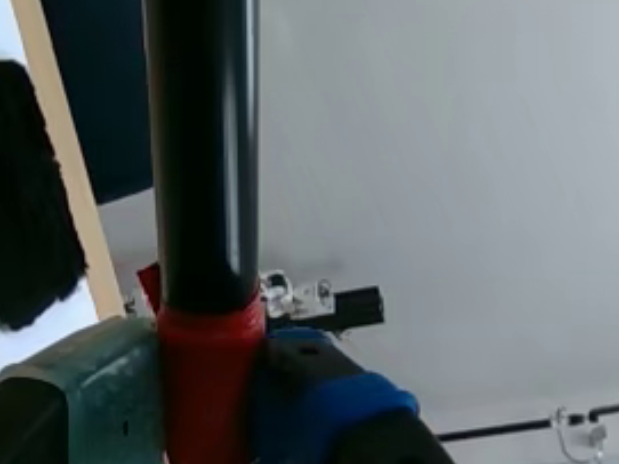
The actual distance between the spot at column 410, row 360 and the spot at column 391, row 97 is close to 1002 mm.
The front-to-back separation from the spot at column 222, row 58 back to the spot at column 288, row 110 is 1649 mm.
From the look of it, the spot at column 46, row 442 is 89 mm from the camera.
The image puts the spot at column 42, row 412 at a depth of 91 mm.
